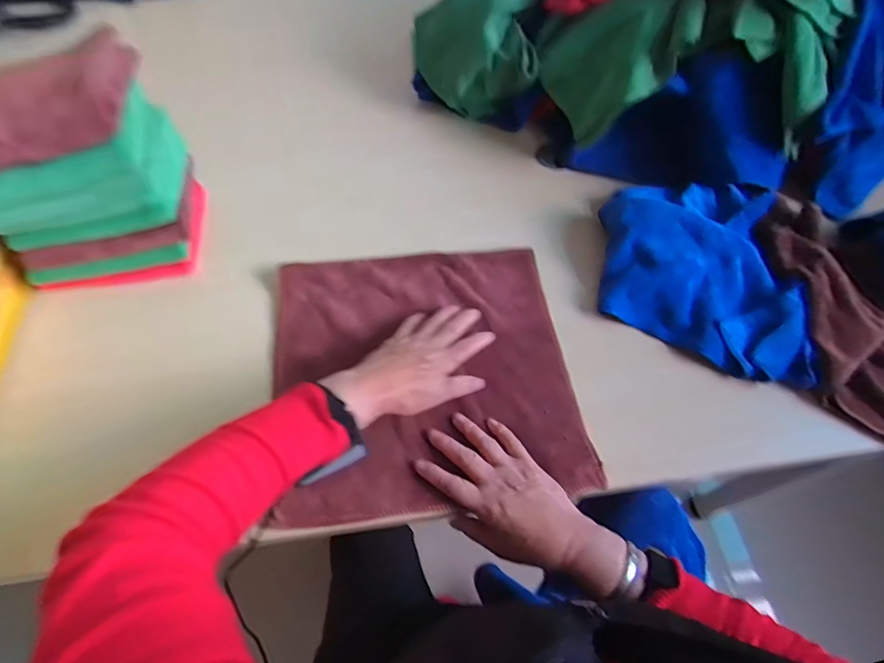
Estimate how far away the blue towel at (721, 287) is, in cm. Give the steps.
Opposite edges: (598, 292), (806, 292)
Physical size ≈ 25.8 cm
Size in the image = 806 − 598 = 208 px
Focal length ≈ 470 px
Distance from the camera = focal length × physical size ÷ size in the image = 470 × 25.8 ÷ 208 = 58.3 cm
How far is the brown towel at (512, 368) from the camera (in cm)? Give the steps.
Opposite edges: (273, 396), (576, 398)
Physical size ≈ 33.9 cm
Size in the image = √((576 − 273)² + (398 − 396)²) = 303 px
Distance from the camera = focal length × physical size ÷ size in the image = 470 × 33.9 ÷ 303 = 52.6 cm
